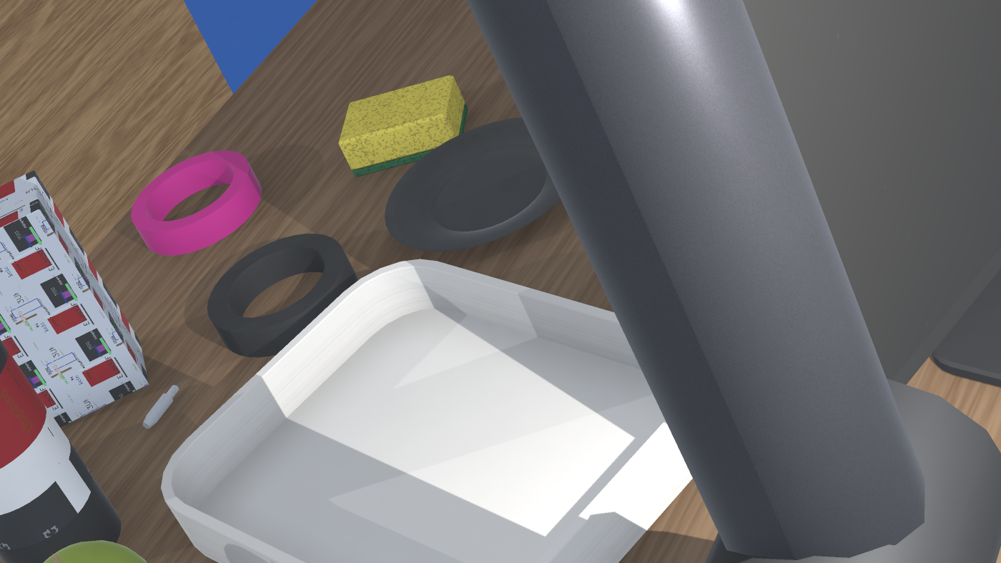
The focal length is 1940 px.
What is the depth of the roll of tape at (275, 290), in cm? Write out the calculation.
Physical span ≈ 10.8 cm
Opposite edges: (222, 339), (333, 238)
Apparent span = √((333 − 222)² + (339 − 238)²) = 150 px
Depth = focal length × physical span / apparent span = 1940 × 10.8 / 150 = 139.7 cm
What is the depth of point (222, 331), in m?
1.353
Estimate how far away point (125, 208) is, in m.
3.063
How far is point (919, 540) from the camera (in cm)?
73.2
